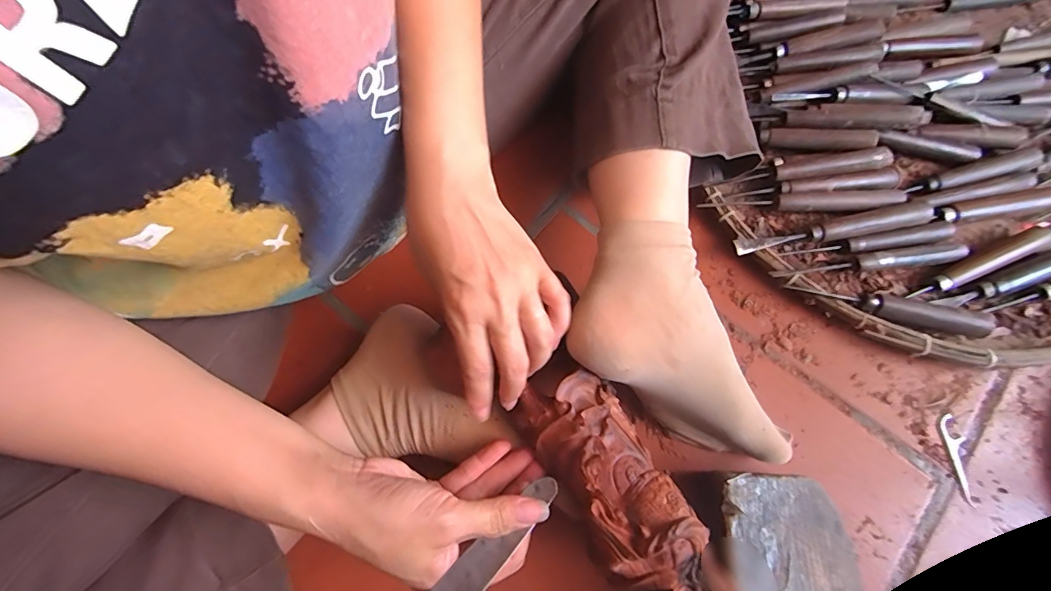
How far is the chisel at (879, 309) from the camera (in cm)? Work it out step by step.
Edge pixels: (785, 287), (996, 326)
Physical size ≈ 18.8 cm
Size in pixels = √((996 − 785)² + (326 − 287)²) = 215 px
Focal length ≈ 450 px
Distance from the camera = focal length × physical size / size in pixels = 450 × 18.8 / 215 = 39.3 cm
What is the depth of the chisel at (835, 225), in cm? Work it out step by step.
Edge pixels: (734, 247), (934, 209)
Physical size ≈ 18.9 cm
Size in pixels = √((934 − 734)² + (247 − 209)²) = 204 px
Distance from the camera = focal length × physical size / size in pixels = 450 × 18.9 / 204 = 41.7 cm
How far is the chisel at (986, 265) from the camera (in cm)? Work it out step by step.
Edge pixels: (905, 297), (1050, 232)
Physical size ≈ 14.7 cm
Size in pixels = √((1050 − 905)² + (297 − 232)²) = 159 px
Distance from the camera = focal length × physical size / size in pixels = 450 × 14.7 / 159 = 41.6 cm
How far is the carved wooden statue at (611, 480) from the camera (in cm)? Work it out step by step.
Edge pixels: (557, 385), (700, 590)
Physical size ≈ 16.0 cm
Size in pixels = √((700 − 557)² + (590 − 385)²) = 250 px
Distance from the camera = focal length × physical size / size in pixels = 450 × 16.0 / 250 = 28.8 cm
